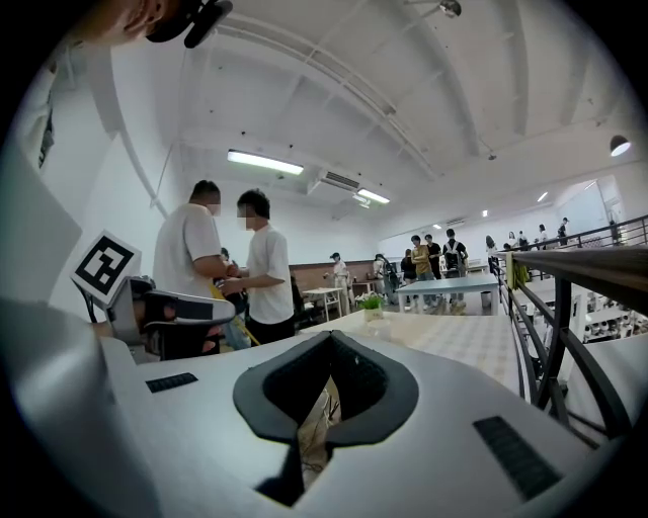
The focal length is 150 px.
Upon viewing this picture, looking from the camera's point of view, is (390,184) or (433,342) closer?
(433,342)

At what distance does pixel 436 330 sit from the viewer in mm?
571

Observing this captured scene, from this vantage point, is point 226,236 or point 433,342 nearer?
point 433,342

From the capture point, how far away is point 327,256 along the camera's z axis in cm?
420.8

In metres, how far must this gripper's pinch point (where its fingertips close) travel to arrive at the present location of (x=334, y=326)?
0.871

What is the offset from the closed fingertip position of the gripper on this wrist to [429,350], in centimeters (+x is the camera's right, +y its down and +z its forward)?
(37.4, 28.3, 33.2)

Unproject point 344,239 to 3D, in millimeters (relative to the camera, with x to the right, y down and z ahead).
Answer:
(530, -566, 4688)

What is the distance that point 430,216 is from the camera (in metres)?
3.901

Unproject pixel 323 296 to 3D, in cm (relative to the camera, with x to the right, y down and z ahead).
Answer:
(-8.9, 83.8, 316.7)

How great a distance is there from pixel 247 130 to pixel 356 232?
4096 mm

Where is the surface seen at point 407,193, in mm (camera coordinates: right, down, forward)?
(2527, -2022, 4309)

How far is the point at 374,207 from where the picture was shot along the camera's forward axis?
4.837 m

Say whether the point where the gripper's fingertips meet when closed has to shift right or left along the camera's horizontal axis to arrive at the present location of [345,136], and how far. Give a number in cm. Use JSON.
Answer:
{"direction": "right", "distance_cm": 32.2}

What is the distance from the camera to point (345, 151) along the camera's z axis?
2.603 meters

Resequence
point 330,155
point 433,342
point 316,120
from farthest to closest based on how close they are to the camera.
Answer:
point 330,155
point 316,120
point 433,342

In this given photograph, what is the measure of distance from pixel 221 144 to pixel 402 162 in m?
3.630

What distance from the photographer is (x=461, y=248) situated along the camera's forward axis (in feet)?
7.869

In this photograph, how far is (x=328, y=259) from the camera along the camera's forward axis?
13.841 ft

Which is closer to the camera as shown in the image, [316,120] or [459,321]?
[459,321]

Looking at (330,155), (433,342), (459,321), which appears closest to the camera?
(433,342)

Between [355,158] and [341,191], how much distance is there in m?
0.786

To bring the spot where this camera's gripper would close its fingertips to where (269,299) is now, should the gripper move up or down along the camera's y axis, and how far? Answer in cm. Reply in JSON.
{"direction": "down", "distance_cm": 21.1}

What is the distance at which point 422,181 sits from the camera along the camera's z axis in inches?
144.87

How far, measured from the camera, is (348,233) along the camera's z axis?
481.4 cm

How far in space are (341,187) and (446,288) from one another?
2.467 meters

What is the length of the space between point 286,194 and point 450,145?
12.679 feet

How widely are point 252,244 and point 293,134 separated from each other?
2233 millimetres
